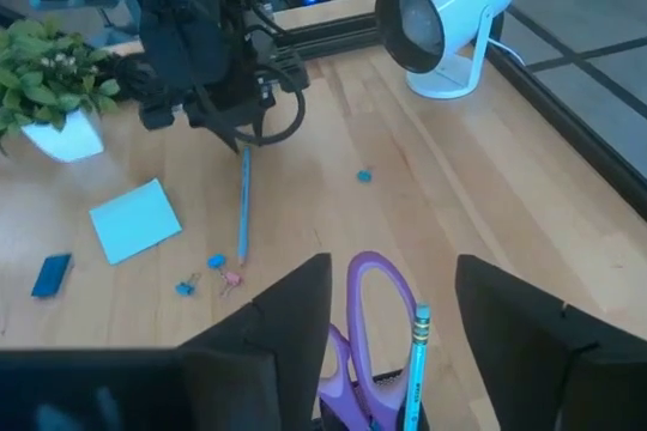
Q: Scanning the photo from top to bottom, do you reach the teal pen @ [422, 322] after the scissors @ [368, 413]?
A. yes
B. no
A: B
Q: After a vertical flip of this frame, where would the teal pen @ [422, 322] appear: left or right?
A. left
B. right
A: B
Q: In image pixels, stepping by dx = x of the teal pen @ [422, 322] minus x of the pencil @ [246, 165] moves you which way, right or left?
A. right
B. left
A: A
Q: Which way would you flick the scissors @ [368, 413], left or right from the camera's view, to shrink its gap to the pencil @ [246, 165]?
A. left
B. right
A: A
